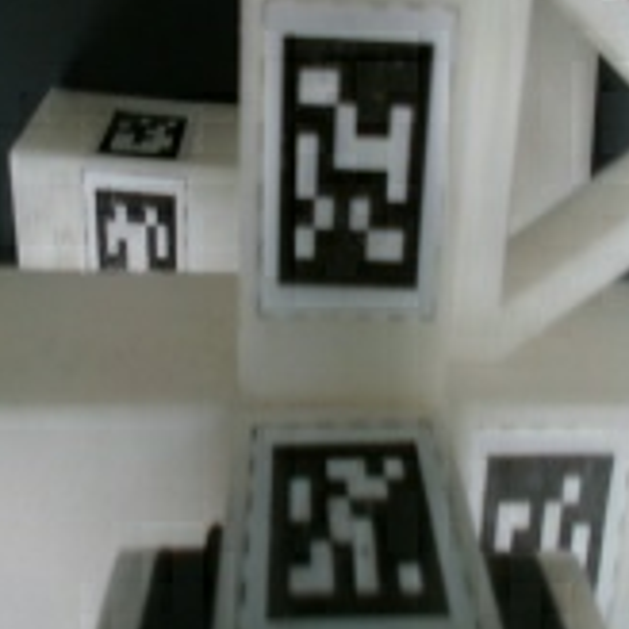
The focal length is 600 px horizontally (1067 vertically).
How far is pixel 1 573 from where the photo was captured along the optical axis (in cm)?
9.2

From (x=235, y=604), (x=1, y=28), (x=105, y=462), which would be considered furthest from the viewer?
(x=1, y=28)

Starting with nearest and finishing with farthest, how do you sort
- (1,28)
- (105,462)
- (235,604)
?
(235,604) → (105,462) → (1,28)

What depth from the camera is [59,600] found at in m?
0.093

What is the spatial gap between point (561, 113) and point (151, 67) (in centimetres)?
11.2

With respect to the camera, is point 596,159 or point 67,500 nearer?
point 67,500

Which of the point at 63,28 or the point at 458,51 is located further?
the point at 63,28

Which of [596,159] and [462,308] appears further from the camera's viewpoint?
[596,159]

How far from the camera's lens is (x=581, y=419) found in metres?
0.092

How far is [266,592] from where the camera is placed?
0.064 meters

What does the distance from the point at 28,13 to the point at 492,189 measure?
5.41 inches

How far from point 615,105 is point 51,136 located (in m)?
0.160

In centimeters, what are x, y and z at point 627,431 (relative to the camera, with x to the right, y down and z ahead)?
(4.7, 1.0, 9.2)

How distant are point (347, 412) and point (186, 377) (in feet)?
0.080

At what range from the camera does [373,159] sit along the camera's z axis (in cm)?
8.1

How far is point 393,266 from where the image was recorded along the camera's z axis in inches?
3.32

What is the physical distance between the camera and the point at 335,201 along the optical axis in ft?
0.268

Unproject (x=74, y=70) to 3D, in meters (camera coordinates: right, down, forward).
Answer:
(-0.069, -0.040, 0.173)

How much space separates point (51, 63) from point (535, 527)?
0.146 metres

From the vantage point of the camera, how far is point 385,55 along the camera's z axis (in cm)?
7.8

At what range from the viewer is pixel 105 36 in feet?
0.560

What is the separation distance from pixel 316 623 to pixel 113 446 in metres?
0.040

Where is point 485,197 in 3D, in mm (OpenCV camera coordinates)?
(26, -10, 91)
